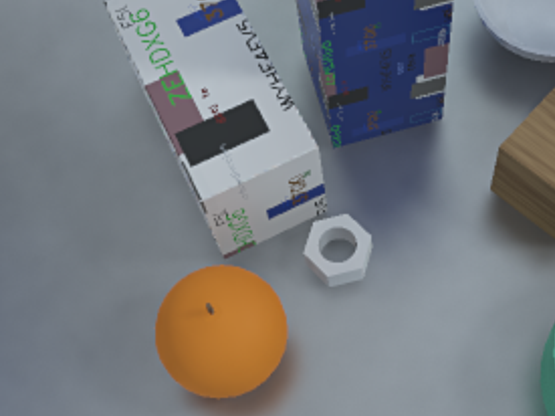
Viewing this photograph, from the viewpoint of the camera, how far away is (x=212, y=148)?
484 millimetres

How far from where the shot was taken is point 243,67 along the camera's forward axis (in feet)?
1.645

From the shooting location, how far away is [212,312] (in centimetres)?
46.5

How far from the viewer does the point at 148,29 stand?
0.517 m

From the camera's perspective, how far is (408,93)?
528 millimetres

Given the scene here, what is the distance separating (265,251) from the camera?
54.3cm

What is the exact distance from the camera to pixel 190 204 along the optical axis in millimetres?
559

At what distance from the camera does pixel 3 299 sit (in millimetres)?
547
